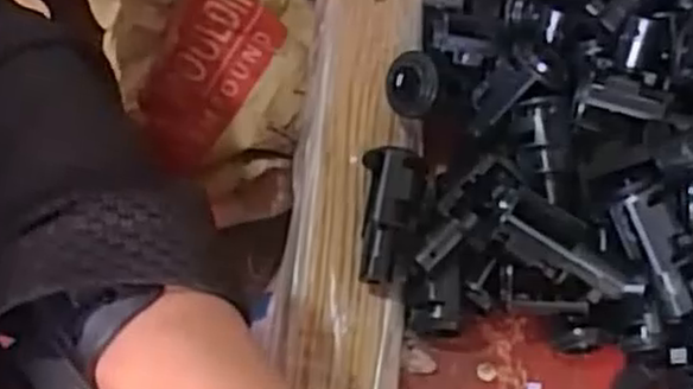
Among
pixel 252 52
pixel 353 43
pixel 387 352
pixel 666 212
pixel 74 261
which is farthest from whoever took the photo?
pixel 252 52

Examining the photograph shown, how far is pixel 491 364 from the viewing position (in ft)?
1.230

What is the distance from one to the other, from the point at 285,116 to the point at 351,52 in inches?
20.30

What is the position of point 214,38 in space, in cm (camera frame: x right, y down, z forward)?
(-12.9, -15.2, 89.9)

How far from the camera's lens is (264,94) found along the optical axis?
915 millimetres

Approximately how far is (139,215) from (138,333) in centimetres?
3.2

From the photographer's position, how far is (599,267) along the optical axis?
1.091 ft

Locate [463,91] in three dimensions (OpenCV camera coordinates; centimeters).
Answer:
(4.9, -4.3, 38.7)

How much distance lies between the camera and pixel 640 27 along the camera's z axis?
0.353 meters

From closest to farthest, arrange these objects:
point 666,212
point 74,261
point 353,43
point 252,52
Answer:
point 74,261 → point 666,212 → point 353,43 → point 252,52

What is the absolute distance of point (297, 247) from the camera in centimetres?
37.9

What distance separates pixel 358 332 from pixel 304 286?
2.9 cm

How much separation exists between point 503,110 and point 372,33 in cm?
7.5

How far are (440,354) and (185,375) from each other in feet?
0.559

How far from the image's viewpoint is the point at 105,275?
23.2 centimetres

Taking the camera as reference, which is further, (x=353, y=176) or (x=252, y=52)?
(x=252, y=52)

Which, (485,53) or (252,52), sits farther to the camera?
(252,52)

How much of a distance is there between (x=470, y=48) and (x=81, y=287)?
222 millimetres

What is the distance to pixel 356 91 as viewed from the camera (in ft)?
1.305

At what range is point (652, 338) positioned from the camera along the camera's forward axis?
35.7cm

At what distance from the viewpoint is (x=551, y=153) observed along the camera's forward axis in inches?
14.30

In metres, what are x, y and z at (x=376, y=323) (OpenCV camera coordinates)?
(0.012, 0.051, 0.364)

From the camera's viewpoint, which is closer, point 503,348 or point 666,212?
point 666,212
